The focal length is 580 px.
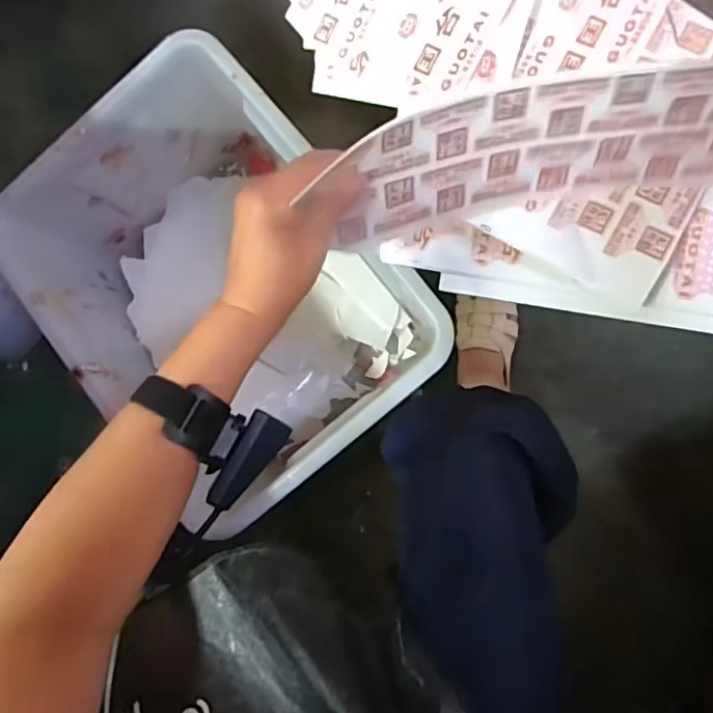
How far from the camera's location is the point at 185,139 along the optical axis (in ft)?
3.072

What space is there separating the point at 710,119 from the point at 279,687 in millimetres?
601

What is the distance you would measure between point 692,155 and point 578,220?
90 mm

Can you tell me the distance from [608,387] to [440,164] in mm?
668

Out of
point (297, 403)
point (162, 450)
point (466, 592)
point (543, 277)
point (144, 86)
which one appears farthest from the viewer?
point (297, 403)

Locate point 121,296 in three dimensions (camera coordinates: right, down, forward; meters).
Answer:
(-0.404, -0.104, 1.001)

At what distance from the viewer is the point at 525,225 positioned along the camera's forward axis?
487 mm

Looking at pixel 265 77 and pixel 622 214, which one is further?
pixel 265 77

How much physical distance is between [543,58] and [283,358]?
0.618 m

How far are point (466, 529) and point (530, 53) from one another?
1.294ft

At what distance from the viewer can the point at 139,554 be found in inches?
13.23

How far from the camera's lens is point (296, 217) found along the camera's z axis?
14.40 inches

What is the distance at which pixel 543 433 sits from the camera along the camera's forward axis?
0.494 m

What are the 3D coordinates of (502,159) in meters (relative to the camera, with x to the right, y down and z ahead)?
(0.108, -0.146, 0.428)

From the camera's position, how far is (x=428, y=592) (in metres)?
0.454

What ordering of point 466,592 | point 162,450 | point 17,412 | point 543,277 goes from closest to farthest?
1. point 162,450
2. point 466,592
3. point 543,277
4. point 17,412

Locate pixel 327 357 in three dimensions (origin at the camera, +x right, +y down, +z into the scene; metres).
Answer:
(-0.050, 0.001, 1.000)

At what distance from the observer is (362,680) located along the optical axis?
465 mm

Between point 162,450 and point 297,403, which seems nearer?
point 162,450

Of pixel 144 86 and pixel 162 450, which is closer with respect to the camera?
pixel 162 450

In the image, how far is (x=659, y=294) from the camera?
18.29 inches

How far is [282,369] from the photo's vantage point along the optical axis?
976mm

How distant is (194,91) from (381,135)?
1.969ft
